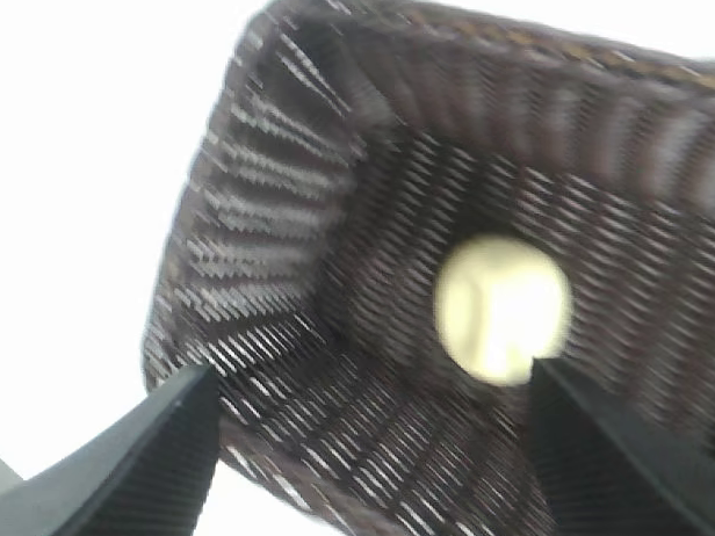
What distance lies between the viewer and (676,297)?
24.7 centimetres

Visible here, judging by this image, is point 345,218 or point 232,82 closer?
point 232,82

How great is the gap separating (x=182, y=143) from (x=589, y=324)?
24.1cm

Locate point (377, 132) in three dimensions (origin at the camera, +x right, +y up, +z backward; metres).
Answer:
(0.010, 0.066, -0.287)

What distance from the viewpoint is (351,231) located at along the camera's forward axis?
0.303m

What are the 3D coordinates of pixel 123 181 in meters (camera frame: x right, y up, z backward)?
(-0.140, 0.052, -0.359)

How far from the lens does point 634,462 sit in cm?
8.1

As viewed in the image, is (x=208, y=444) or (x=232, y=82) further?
(x=232, y=82)

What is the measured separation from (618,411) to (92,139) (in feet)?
1.153

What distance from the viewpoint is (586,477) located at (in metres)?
0.096

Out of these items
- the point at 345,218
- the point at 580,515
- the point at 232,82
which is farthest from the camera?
the point at 345,218

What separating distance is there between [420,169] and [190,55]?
6.14 inches

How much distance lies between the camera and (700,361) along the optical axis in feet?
0.797

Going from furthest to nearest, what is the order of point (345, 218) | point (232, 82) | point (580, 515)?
point (345, 218) > point (232, 82) > point (580, 515)

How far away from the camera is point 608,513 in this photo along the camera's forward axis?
88mm

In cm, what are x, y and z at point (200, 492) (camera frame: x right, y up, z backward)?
(-2.9, -4.1, -11.2)

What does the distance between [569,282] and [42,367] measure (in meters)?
0.326

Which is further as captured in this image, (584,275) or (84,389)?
(84,389)

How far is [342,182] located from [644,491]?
0.781 ft

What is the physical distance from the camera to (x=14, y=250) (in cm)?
39.2

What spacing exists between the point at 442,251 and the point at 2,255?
296mm

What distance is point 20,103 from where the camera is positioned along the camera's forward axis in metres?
0.382

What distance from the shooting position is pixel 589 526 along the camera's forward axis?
0.315ft
